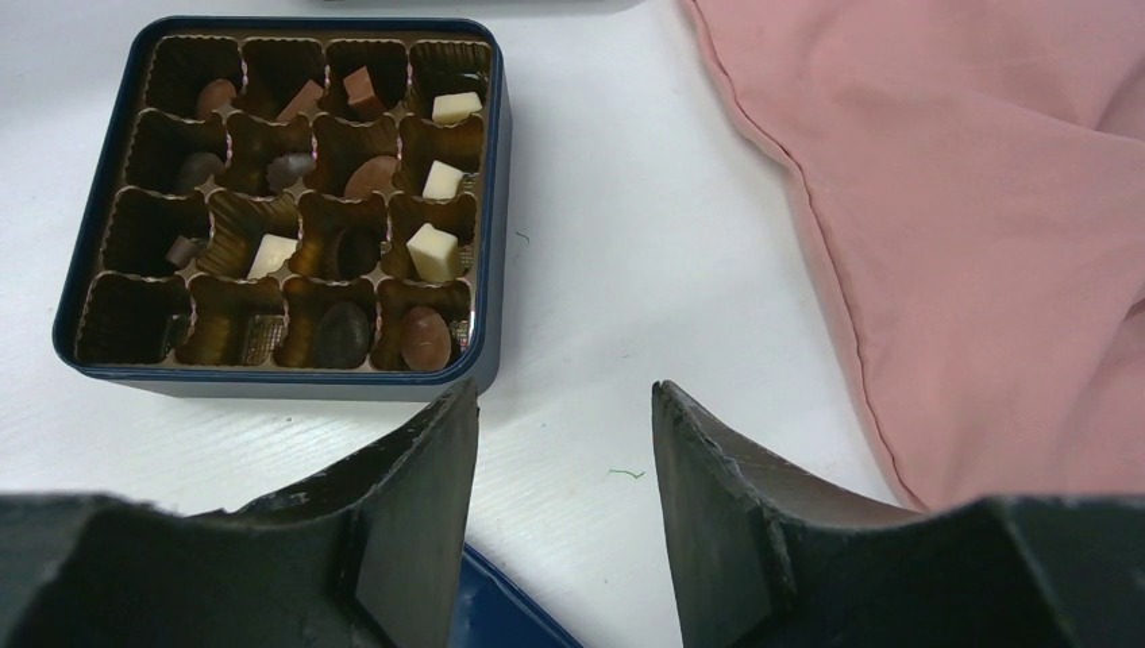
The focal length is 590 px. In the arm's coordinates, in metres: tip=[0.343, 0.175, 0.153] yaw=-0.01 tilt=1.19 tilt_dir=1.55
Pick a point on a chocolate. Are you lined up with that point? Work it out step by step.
Chocolate: at (427, 343)
Spot straight below the gripper: (560, 446)
Gap right in the image ≈ -0.064 m
Gap up in the image ≈ 0.046 m
Image right, in the arm's axes = (cos(yaw), sin(yaw)) = (cos(-0.01), sin(-0.01)) = (1.000, -0.010)
Image up, in the arm's axes = (-sin(yaw), cos(yaw)) = (0.010, 1.000)
Move = gap right * image right + gap up * image up = -0.064 * (1.000, -0.010) + 0.046 * (0.010, 1.000) = (-0.064, 0.047) m
Target = tip + move = (0.343, 0.175) + (-0.064, 0.047) = (0.279, 0.222) m
Length of the move = sqrt((-0.064)^2 + 0.047^2) = 0.079 m
Lined up (within 0.02 m)? 0.079 >= 0.02, so no
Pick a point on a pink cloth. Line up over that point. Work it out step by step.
Pink cloth: at (944, 114)
Spot straight below the gripper: (560, 446)
Gap right in the image ≈ 0.198 m
Gap up in the image ≈ 0.167 m
Image right, in the arm's axes = (cos(yaw), sin(yaw)) = (cos(-0.01), sin(-0.01)) = (1.000, -0.010)
Image up, in the arm's axes = (-sin(yaw), cos(yaw)) = (0.010, 1.000)
Move = gap right * image right + gap up * image up = 0.198 * (1.000, -0.010) + 0.167 * (0.010, 1.000) = (0.200, 0.165) m
Target = tip + move = (0.343, 0.175) + (0.200, 0.165) = (0.543, 0.340) m
Length of the move = sqrt(0.200^2 + 0.165^2) = 0.259 m
Lined up already (within 0.02 m)? 0.259 >= 0.02, so no
